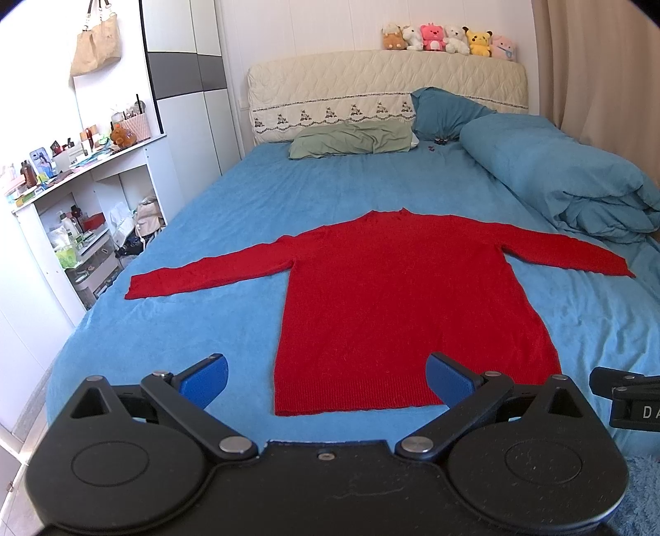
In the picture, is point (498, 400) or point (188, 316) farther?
point (188, 316)

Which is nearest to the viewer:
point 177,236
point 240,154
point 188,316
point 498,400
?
point 498,400

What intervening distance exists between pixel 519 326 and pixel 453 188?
639 millimetres

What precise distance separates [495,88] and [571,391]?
199.9 cm

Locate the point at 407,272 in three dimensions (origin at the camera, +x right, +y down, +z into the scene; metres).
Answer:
(0.142, -0.019, 0.531)

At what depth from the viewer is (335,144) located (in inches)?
54.40

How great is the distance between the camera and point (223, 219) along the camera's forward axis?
886mm

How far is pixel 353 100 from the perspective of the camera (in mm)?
1548

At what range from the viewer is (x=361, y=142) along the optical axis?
4.464ft

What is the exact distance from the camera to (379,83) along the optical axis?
58.27 inches

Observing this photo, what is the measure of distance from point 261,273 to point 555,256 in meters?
0.630

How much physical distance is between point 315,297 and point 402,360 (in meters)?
0.192

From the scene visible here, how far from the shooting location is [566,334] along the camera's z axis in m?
0.375

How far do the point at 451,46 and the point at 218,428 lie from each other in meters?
2.051

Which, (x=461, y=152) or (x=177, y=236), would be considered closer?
(x=177, y=236)

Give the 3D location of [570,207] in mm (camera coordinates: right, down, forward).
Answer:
(633, -197, 589)

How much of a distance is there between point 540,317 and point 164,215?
4.309ft

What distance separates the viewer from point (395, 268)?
545 millimetres

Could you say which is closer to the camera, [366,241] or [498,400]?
[498,400]

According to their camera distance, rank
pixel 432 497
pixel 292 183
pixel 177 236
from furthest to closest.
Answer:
1. pixel 292 183
2. pixel 177 236
3. pixel 432 497

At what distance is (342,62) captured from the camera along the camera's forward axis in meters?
1.447

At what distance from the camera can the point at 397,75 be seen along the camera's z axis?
4.722ft

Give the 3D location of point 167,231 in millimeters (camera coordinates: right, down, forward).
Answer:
(-511, -166, 867)
